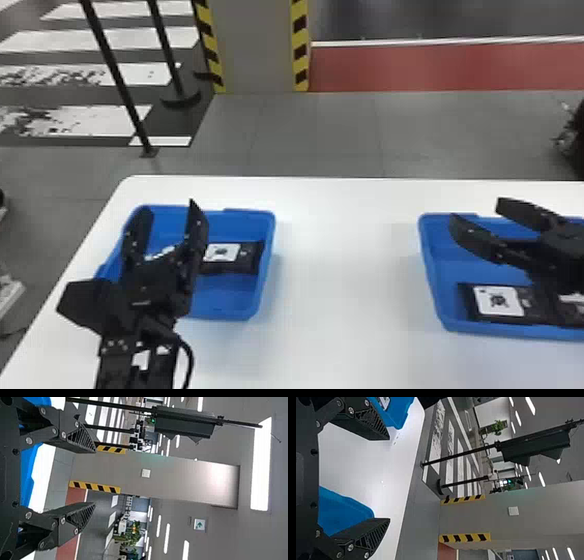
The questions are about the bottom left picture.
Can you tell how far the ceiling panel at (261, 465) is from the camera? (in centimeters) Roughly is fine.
196 centimeters.
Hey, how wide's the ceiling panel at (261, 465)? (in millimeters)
217 millimeters.
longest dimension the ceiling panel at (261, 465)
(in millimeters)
1233 millimeters.
